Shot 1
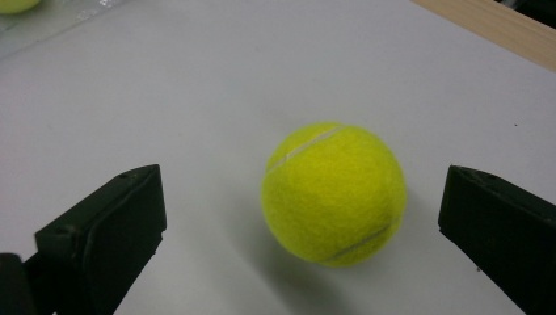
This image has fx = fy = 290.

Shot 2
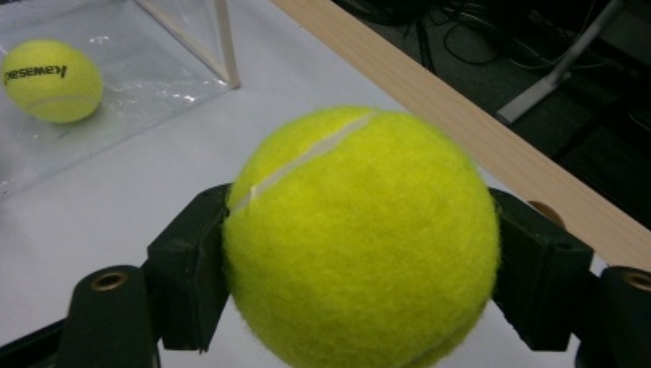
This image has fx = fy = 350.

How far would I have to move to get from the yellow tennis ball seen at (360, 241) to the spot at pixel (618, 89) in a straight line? about 1928 millimetres
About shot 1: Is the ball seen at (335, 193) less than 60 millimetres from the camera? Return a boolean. false
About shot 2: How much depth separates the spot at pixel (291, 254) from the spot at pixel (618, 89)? about 1418 millimetres
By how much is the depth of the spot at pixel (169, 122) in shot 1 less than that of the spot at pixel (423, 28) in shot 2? 1375 millimetres
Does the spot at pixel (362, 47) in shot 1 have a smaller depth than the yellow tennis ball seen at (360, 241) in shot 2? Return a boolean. false
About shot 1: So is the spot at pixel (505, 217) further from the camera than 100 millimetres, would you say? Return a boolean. false
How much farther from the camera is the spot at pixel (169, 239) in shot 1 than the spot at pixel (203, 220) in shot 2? 82 millimetres
